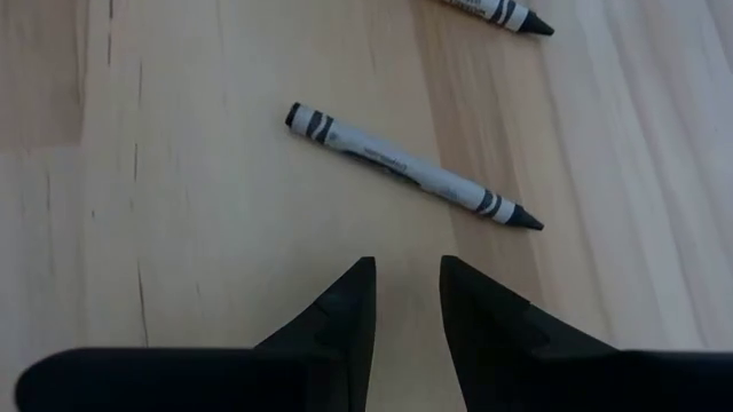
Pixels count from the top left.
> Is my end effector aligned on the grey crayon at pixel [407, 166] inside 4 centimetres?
yes
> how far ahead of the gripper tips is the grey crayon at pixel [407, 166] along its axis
I'd say 2.1 centimetres.
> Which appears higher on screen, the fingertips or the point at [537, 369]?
In the picture, the fingertips appear higher than the point at [537, 369].
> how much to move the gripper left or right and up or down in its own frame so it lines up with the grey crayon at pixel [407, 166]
It's 0.1 centimetres to the right and 2.6 centimetres up in the gripper's frame.
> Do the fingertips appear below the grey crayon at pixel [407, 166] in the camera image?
Yes.
